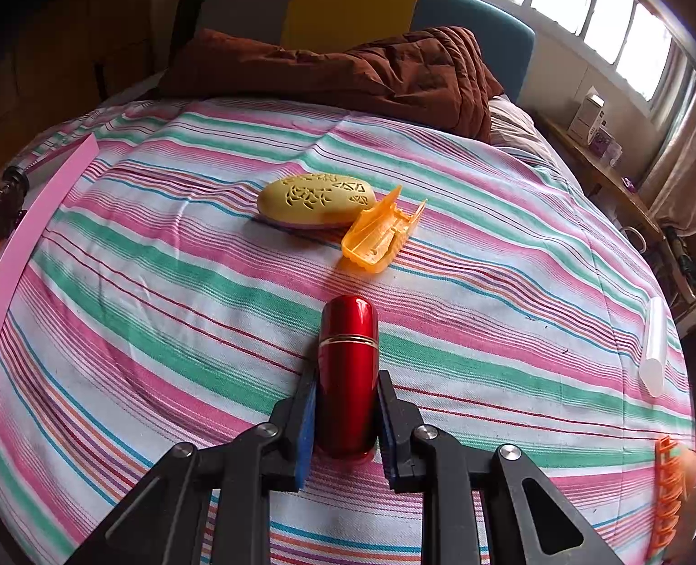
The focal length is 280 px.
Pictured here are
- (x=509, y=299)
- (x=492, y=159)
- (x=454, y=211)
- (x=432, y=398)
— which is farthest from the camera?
(x=492, y=159)

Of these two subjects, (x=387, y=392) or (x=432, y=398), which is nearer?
(x=387, y=392)

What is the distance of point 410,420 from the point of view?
0.08m

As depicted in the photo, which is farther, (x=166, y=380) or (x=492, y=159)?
(x=492, y=159)

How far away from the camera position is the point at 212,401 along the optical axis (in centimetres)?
10.4

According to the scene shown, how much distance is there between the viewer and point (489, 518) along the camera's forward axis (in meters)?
0.05

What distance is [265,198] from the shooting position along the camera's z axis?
157 mm

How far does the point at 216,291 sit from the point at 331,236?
77 mm

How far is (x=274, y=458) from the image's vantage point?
6.7 cm

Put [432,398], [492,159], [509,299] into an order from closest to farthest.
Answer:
1. [432,398]
2. [509,299]
3. [492,159]

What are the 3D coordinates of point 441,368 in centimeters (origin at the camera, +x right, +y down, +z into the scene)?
(4.9, 4.4, 13.3)

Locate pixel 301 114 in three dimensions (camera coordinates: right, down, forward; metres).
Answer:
(-0.053, -0.199, 0.282)

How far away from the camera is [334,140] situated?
0.808ft

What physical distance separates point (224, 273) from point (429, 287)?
11.9cm

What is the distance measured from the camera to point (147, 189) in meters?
0.17

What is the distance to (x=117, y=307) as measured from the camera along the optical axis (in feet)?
0.38

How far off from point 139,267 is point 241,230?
0.07 metres

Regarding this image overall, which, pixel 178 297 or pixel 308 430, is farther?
pixel 178 297

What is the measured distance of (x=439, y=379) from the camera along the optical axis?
0.13 m

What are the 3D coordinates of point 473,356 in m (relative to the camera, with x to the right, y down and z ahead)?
(0.070, 0.040, 0.140)

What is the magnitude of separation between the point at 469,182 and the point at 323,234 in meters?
0.17

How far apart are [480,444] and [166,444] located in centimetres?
14.8

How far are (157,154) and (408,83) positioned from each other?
1.066ft
